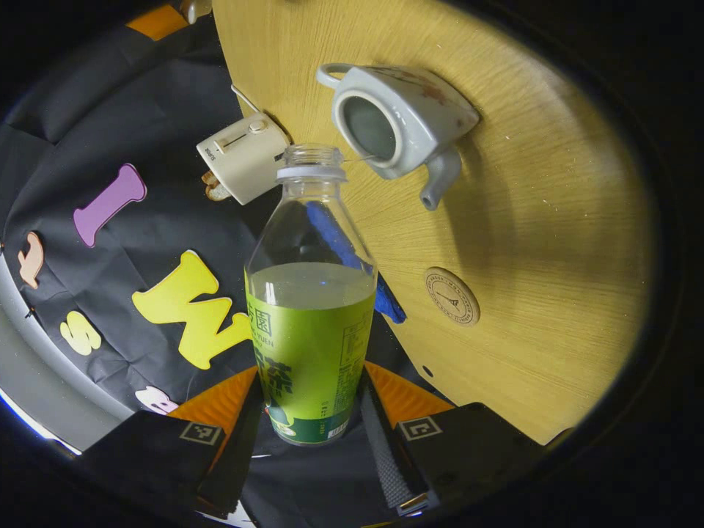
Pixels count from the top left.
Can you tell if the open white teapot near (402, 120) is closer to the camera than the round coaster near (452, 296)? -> Yes.
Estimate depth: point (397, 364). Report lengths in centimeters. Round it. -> Approx. 69 cm.
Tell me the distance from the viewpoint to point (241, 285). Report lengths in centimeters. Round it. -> Approx. 51 cm.
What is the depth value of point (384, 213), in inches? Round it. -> Approx. 14 in.
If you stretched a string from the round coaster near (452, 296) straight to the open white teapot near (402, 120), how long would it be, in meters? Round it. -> Approx. 0.32 m.
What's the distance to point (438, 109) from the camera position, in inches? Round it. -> Approx. 3 in.
